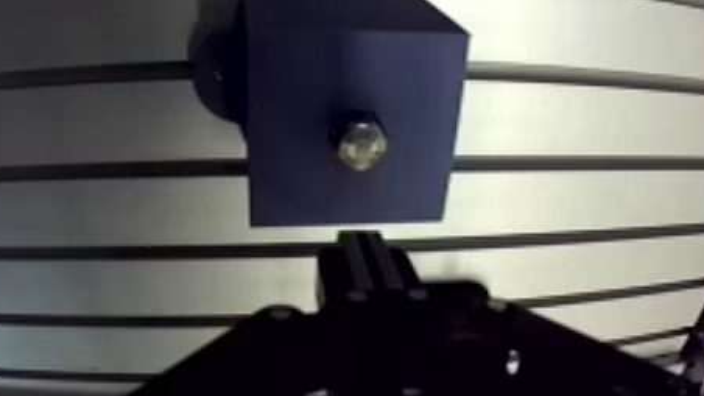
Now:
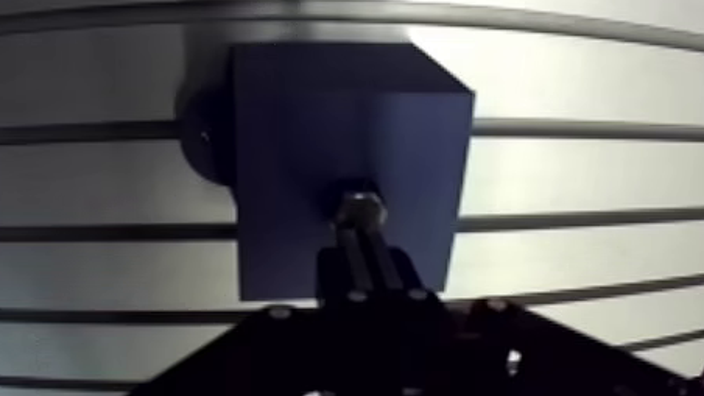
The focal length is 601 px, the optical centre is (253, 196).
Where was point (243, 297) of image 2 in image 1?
[254, 227]
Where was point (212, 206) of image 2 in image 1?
[223, 142]
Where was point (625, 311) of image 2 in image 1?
[615, 256]
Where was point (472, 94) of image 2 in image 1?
[468, 36]
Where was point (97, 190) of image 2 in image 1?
[112, 130]
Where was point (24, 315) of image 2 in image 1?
[40, 253]
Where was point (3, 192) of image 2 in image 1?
[22, 133]
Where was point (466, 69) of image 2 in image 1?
[463, 14]
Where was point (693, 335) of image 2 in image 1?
[685, 285]
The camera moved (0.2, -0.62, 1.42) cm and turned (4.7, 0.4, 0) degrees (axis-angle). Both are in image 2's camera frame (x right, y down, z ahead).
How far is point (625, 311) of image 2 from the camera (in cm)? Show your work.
Same point in image 1: (615, 256)
Lens distortion: too large to triangulate
Depth ≈ 31.0 cm
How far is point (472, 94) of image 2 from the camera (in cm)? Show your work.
Same point in image 1: (468, 36)
Lens distortion: too large to triangulate
Depth ≈ 17.4 cm
